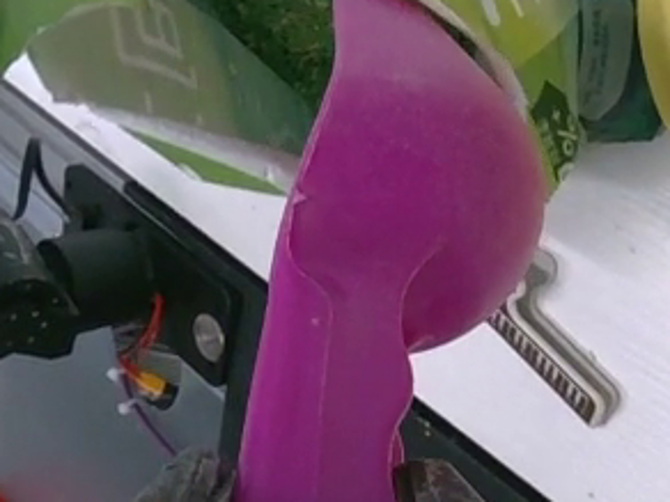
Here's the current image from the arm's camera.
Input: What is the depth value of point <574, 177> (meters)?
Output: Depth: 0.389 m.
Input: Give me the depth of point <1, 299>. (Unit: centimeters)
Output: Estimated at 54.2 cm.
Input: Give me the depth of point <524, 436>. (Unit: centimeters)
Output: About 43.2 cm.
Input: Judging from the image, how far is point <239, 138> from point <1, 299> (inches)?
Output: Straight line: 12.6 in.
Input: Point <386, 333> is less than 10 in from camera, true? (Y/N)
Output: Y.
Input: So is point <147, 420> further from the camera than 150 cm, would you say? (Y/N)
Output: N.
